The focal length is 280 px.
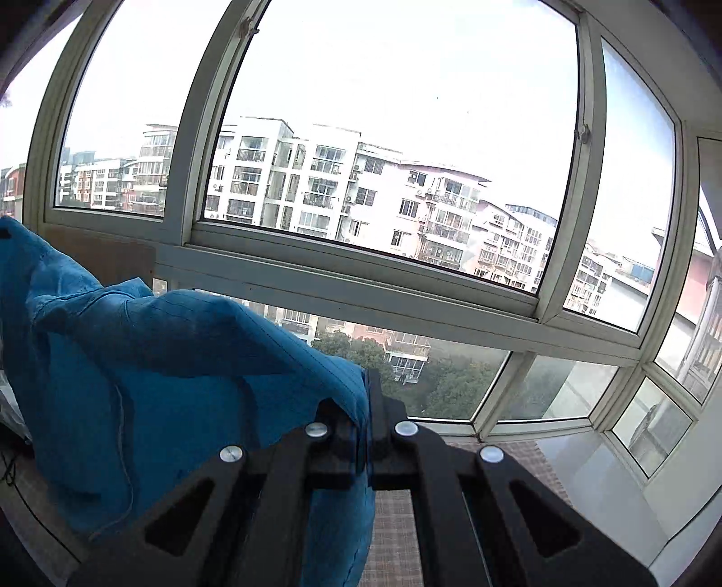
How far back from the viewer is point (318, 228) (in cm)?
53.7

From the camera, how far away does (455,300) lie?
1.855ft

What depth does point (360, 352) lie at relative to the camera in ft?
2.249

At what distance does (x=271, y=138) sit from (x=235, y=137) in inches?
3.11

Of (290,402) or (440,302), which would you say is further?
(440,302)

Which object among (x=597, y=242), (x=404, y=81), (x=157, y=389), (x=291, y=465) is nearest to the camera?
(x=291, y=465)

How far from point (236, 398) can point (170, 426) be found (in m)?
0.044

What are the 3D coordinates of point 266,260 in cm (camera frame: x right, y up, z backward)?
(-18.2, 7.9, -50.2)

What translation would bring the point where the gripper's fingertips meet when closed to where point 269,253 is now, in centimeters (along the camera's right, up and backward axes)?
(-18.5, 13.3, -39.0)

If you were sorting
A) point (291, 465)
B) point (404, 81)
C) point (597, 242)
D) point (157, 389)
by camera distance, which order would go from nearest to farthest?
point (291, 465) → point (157, 389) → point (404, 81) → point (597, 242)

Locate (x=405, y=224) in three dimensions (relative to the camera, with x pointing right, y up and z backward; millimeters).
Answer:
(86, 157, -539)

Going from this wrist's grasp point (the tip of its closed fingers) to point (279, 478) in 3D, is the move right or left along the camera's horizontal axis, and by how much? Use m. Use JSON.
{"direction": "left", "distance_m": 0.022}

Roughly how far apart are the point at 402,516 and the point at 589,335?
2.320ft

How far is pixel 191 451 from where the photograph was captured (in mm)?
107

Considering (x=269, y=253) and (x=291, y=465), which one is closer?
(x=291, y=465)

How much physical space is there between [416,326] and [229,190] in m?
0.476

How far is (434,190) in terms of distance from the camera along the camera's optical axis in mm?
511

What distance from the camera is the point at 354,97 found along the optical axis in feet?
1.395

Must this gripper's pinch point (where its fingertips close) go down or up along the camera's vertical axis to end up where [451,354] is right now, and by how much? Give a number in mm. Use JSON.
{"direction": "down", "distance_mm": 103}

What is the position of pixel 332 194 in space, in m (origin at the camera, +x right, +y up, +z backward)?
(-0.059, 0.209, -0.510)

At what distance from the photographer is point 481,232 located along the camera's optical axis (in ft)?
1.799

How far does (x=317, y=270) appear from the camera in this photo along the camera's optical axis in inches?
20.35

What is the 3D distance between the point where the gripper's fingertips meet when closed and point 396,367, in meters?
0.603

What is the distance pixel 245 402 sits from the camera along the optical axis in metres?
0.115

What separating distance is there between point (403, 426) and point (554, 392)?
1021 millimetres

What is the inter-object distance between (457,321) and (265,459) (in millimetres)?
538

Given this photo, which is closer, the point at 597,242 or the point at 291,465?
the point at 291,465
